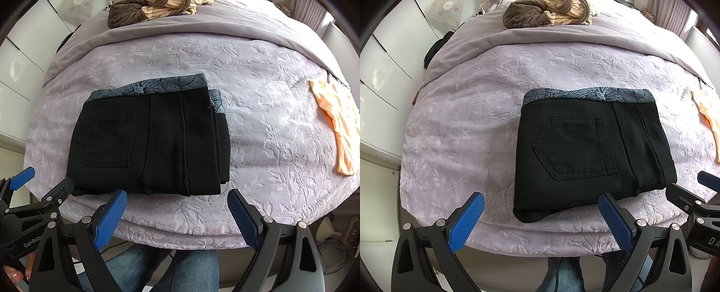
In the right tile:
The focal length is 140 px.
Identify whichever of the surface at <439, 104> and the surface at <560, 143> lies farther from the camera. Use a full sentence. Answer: Of the surface at <439, 104> and the surface at <560, 143>, the one with the larger depth is the surface at <439, 104>.
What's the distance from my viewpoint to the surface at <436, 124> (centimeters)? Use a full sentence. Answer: From the look of it, the surface at <436, 124> is 26 centimeters from the camera.
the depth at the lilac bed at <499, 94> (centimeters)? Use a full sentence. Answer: The depth of the lilac bed at <499, 94> is 26 centimeters.
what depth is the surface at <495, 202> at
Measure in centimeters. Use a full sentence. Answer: Looking through the camera, the surface at <495, 202> is about 20 centimeters away.
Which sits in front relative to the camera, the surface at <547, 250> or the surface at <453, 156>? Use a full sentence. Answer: Between the surface at <547, 250> and the surface at <453, 156>, the one more in the foreground is the surface at <547, 250>.
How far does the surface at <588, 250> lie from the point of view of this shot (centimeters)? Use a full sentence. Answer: Looking through the camera, the surface at <588, 250> is about 16 centimeters away.
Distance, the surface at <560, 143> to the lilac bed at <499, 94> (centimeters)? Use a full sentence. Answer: The estimated distance from the lilac bed at <499, 94> to the surface at <560, 143> is 18 centimeters.
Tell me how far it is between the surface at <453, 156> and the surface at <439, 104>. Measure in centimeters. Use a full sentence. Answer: The 3D distance between the surface at <453, 156> and the surface at <439, 104> comes to 17 centimeters.
